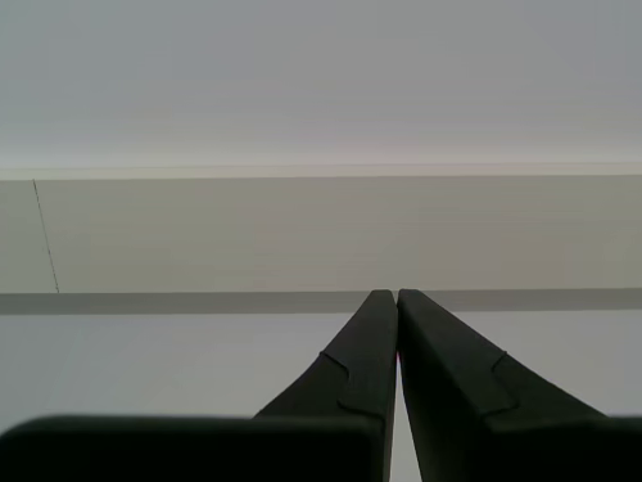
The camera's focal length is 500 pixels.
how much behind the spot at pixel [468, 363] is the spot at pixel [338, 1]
30.1cm.
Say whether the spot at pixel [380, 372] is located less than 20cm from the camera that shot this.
Yes.
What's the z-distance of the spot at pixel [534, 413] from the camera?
5.7cm.
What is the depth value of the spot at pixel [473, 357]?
7.1cm.
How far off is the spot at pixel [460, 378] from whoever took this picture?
6.5cm.
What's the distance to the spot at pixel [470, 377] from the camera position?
6.5cm.
